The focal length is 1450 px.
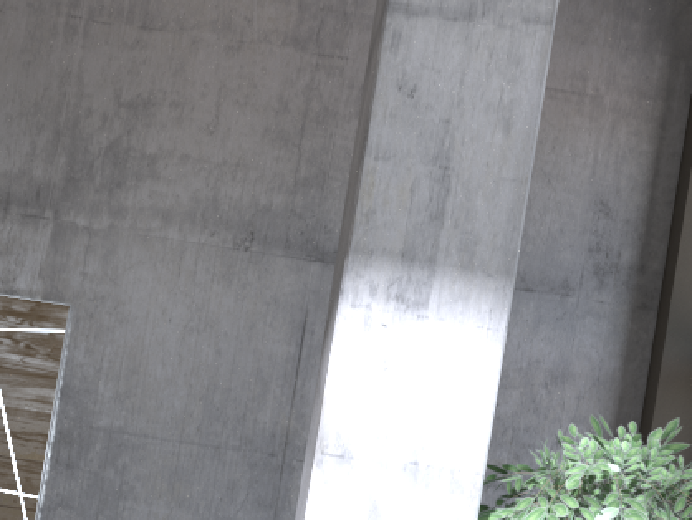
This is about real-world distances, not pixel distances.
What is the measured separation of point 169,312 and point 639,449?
370cm

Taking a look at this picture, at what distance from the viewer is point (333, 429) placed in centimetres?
350

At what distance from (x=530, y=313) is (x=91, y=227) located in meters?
2.12

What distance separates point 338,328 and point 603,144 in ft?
13.2

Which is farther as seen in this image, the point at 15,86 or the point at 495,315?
the point at 15,86

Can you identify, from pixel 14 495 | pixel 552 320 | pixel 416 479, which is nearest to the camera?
pixel 416 479

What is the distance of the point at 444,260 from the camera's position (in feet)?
11.9

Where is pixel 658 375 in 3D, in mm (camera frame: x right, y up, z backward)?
(1423, -541, -6940)

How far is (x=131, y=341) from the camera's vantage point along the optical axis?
6924 millimetres

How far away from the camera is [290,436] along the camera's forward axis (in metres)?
6.89

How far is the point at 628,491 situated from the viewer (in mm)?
3604

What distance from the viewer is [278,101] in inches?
285

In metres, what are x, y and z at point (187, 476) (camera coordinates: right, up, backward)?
(-0.73, -1.00, -6.81)

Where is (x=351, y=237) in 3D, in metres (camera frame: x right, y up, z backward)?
(0.01, 0.05, -3.61)

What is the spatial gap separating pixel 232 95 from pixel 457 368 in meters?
3.90

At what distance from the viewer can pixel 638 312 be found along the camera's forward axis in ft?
23.5

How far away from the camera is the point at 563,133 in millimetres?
7327

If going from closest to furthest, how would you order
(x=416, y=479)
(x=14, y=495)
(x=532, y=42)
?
(x=416, y=479)
(x=532, y=42)
(x=14, y=495)

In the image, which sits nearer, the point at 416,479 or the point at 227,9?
the point at 416,479

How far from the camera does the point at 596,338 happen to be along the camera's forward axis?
280 inches

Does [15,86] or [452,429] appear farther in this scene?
[15,86]

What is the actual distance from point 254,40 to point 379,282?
3898 millimetres

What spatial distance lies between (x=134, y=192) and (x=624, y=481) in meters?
3.96
